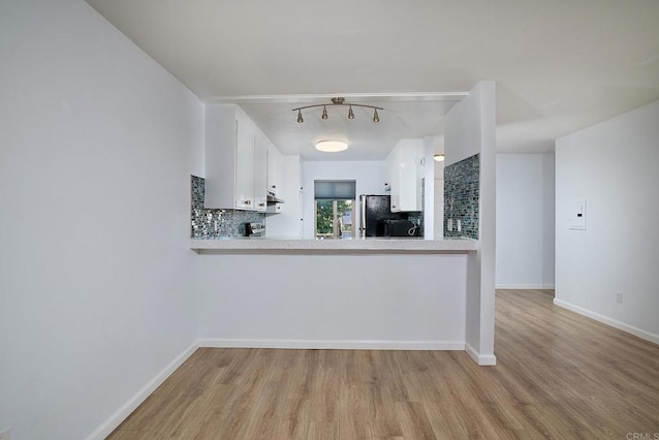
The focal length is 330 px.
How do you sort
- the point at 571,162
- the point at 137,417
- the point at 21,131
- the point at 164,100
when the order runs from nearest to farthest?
the point at 21,131 → the point at 137,417 → the point at 164,100 → the point at 571,162

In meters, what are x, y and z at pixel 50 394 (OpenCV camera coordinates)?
(-1.27, 0.79, 1.51)

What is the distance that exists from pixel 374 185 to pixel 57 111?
537 cm

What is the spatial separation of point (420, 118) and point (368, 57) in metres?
1.55

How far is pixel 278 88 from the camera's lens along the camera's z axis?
2832 mm

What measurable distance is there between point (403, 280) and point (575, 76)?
7.03 feet

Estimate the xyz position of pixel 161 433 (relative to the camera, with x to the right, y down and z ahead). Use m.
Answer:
(-0.95, 1.21, 1.88)

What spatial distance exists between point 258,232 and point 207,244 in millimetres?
2270

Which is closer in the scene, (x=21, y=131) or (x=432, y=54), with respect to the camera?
(x=21, y=131)

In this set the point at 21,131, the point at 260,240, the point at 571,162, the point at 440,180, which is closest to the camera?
the point at 21,131

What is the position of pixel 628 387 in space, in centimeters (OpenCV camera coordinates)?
(216, 121, 240)

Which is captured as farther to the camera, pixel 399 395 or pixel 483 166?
pixel 483 166

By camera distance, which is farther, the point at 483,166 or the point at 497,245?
the point at 497,245

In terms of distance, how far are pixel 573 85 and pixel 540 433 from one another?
8.64ft

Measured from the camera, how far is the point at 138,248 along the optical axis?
2174 millimetres

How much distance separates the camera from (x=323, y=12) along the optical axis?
179 centimetres

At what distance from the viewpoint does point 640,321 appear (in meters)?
3.45

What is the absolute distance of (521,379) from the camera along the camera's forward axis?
251 cm

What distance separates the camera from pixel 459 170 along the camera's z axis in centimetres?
320

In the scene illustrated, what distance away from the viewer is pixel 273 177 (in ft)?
16.0

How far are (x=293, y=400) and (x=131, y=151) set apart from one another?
1926 millimetres

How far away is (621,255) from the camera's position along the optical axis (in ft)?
12.1

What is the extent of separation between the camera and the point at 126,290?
2.04 meters
